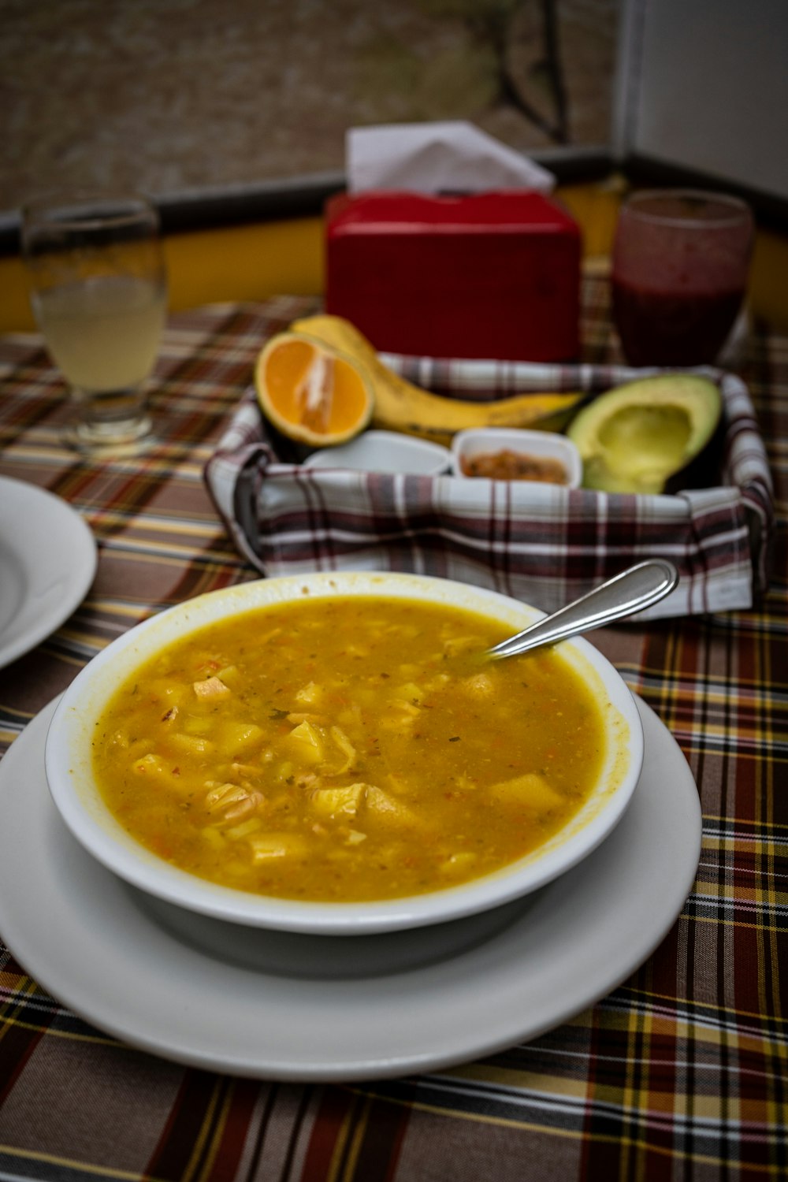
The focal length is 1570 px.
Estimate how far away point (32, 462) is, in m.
0.86
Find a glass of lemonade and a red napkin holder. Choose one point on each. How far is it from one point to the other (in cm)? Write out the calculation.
Glass of lemonade: at (99, 307), depth ~ 84.6 cm
Red napkin holder: at (457, 274), depth ~ 89.8 cm
Difference across the image ~ 19.7 cm
Depth difference = 89.8 - 84.6 = 5.2 cm
Total distance = sqrt(difference across the image**2 + depth difference**2) = sqrt(19.7**2 + 5.2**2) = 20.4 cm
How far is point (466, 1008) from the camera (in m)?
0.50
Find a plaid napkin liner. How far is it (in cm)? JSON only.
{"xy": [502, 511], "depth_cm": 69.1}
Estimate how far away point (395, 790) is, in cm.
55.1
